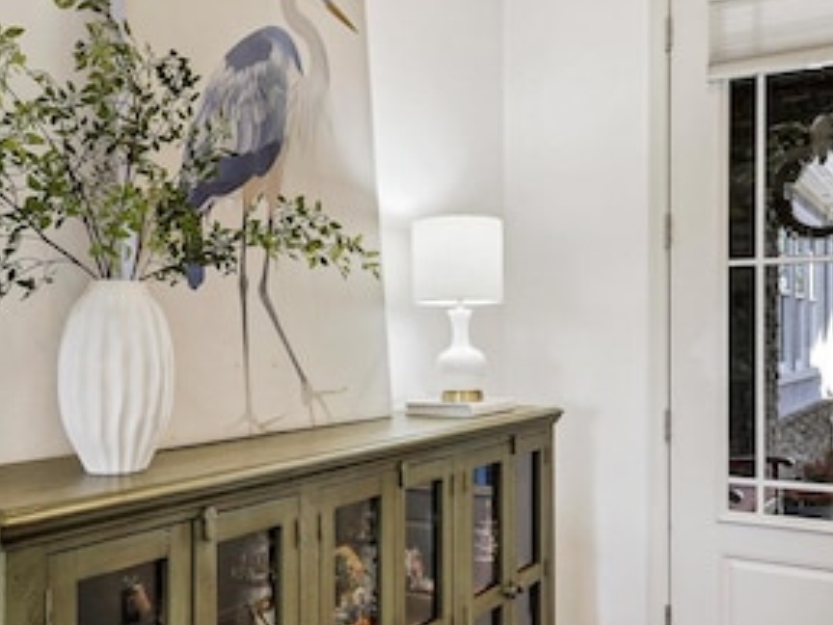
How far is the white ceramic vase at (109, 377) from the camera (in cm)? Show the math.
Edge pixels: (115, 279), (115, 476)
Actual size ≈ 31.8 cm
Size in pixels = 476 − 279 = 197 px
Focal length ≈ 890 px
Distance from the camera = focal length × actual size / size in pixels = 890 × 31.8 / 197 = 143.7 cm
